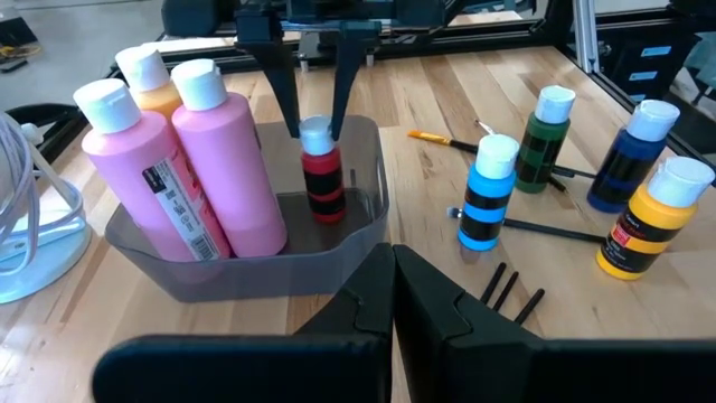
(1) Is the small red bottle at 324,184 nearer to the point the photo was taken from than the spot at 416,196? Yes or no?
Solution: yes
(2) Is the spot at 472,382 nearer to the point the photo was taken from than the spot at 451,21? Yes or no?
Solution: yes
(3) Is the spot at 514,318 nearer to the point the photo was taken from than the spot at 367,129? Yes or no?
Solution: yes
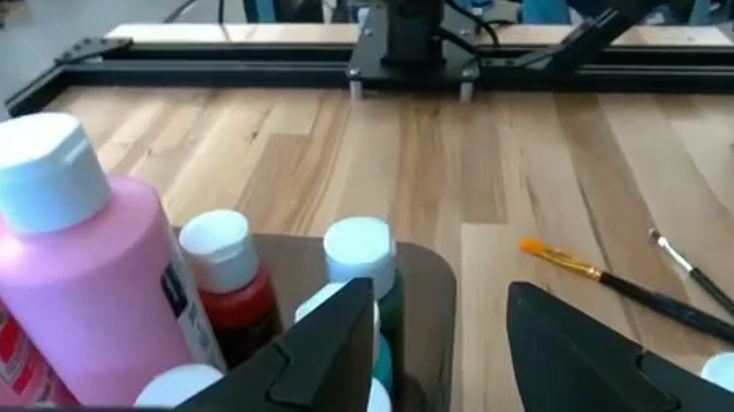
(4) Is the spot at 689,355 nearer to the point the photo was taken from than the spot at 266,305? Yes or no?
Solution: no
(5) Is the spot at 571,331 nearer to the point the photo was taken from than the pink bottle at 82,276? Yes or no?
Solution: yes
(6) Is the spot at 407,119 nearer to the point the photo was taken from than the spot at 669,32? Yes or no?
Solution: yes
